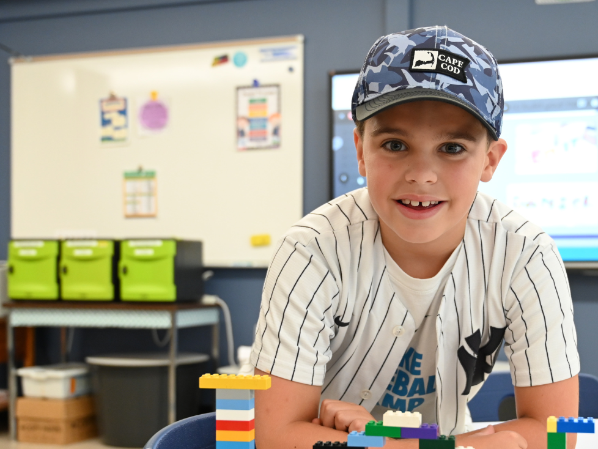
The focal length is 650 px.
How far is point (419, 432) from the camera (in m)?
0.700
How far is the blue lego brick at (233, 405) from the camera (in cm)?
72.9
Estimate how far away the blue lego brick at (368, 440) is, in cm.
70.7
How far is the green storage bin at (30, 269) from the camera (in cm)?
377.0
